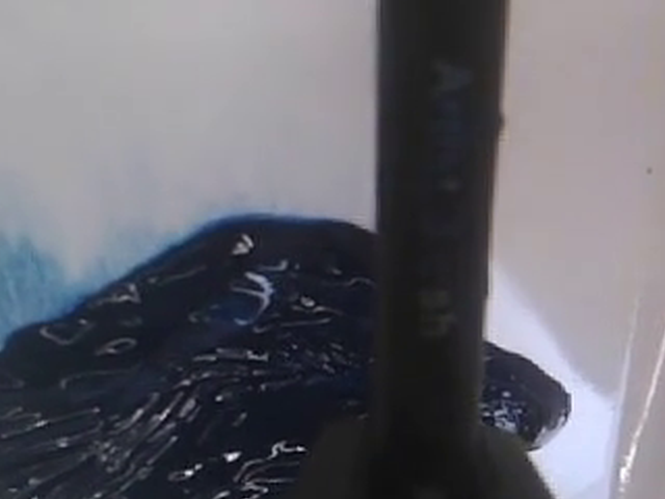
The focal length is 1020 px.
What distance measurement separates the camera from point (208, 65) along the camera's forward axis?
156 millimetres

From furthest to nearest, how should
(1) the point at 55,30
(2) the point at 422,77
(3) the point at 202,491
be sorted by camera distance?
(3) the point at 202,491 > (1) the point at 55,30 > (2) the point at 422,77

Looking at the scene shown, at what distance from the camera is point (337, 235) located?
17.0 centimetres

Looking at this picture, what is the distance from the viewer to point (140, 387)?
0.17m

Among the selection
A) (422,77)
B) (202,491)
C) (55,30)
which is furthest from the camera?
(202,491)

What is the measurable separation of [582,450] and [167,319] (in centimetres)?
9.8

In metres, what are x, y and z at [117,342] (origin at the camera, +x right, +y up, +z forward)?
(-0.034, -0.015, 0.169)

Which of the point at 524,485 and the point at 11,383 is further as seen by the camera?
the point at 11,383

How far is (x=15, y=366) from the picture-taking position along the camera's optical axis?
0.17 m

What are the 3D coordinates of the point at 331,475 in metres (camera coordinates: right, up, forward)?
(0.000, -0.022, 0.102)

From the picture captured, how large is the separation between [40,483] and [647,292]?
0.12m

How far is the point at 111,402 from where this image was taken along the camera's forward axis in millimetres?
171

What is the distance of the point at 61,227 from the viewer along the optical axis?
0.534 ft

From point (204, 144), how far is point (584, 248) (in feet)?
0.25

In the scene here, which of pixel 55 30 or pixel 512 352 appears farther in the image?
pixel 512 352

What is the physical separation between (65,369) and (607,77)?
4.04 inches

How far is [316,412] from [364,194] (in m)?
0.04

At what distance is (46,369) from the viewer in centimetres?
16.9

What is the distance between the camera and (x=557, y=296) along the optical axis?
0.638 feet

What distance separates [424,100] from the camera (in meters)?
0.09

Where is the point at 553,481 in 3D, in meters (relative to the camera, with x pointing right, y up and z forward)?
(0.048, -0.051, 0.218)
